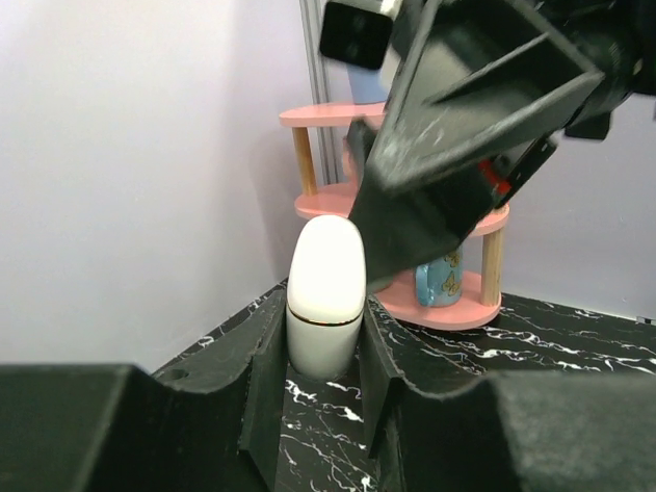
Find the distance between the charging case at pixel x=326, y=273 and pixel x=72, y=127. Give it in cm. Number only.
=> 56.1
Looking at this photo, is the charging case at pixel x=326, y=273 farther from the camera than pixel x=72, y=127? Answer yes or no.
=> No.
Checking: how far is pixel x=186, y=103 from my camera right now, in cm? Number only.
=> 65.9
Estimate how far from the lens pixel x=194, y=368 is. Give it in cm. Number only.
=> 7.8
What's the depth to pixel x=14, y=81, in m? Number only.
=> 0.472
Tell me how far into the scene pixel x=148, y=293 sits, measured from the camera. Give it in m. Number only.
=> 0.660
